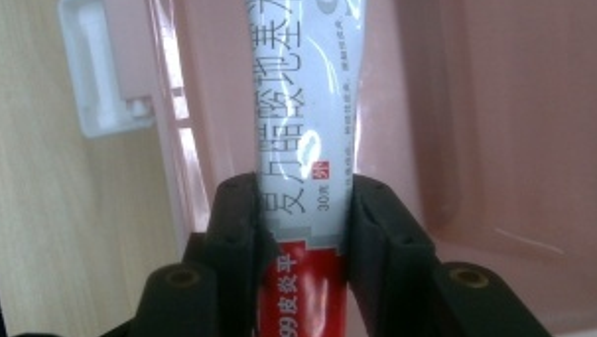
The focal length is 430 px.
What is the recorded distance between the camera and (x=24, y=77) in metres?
0.223

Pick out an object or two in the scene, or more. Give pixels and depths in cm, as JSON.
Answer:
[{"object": "tube", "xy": [306, 91], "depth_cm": 8.1}]

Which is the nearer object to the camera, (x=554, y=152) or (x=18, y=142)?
(x=554, y=152)

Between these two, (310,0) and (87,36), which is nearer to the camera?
(310,0)

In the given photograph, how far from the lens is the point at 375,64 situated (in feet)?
0.825

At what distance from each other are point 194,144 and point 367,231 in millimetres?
175

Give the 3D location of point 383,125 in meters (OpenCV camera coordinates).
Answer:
(0.049, -0.025, 0.256)

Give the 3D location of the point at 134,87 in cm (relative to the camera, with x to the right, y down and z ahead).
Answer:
(-4.6, -2.3, 11.6)

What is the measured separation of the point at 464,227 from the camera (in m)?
0.254

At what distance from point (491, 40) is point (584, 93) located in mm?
61

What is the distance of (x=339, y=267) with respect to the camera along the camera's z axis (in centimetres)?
9.0

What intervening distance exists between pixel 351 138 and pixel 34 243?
0.224 m

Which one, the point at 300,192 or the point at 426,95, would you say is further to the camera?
the point at 426,95

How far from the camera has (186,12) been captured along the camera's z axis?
228 mm

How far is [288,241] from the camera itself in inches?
3.39

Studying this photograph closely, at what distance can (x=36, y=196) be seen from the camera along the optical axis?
9.08 inches

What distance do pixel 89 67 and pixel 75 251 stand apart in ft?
0.476

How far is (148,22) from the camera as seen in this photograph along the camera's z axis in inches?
4.56
